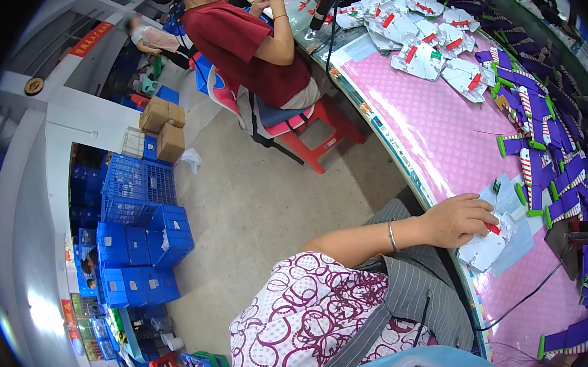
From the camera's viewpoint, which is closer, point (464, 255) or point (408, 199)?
point (464, 255)

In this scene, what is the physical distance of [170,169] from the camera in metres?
2.242

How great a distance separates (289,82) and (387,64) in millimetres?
340

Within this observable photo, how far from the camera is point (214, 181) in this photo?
5.734 feet

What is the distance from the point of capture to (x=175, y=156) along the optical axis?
217.4 centimetres

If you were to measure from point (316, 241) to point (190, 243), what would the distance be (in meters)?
1.809

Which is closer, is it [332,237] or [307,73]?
[332,237]

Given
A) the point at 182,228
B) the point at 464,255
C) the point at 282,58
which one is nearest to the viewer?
the point at 464,255

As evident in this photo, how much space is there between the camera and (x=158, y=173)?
2.059 meters

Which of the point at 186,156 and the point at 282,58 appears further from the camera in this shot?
the point at 186,156

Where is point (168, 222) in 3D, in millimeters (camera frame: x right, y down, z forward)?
(-1175, 352, 1712)

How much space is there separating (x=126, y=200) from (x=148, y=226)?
41.8 cm

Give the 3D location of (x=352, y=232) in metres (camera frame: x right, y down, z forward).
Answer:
(0.098, 0.083, 0.344)

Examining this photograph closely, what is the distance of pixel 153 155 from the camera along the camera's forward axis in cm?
207.8

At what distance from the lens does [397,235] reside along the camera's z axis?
0.999ft

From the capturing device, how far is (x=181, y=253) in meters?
1.773

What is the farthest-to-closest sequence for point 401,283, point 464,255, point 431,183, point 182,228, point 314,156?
1. point 182,228
2. point 314,156
3. point 431,183
4. point 464,255
5. point 401,283

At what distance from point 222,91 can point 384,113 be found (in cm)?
60.3

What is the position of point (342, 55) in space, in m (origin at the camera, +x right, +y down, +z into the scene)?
(0.120, -0.333, 0.466)

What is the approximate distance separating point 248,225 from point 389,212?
1.184 meters

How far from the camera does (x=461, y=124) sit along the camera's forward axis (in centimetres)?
30.0

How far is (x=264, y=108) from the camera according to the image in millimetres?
876

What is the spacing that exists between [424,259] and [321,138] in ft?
3.509
